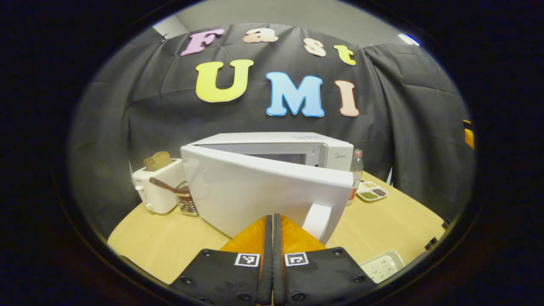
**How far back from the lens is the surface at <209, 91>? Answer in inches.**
about 25.6 inches

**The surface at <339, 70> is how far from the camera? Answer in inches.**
about 29.2 inches

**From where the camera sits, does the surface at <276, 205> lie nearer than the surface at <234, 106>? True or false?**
true

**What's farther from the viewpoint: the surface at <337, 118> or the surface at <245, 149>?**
the surface at <337, 118>

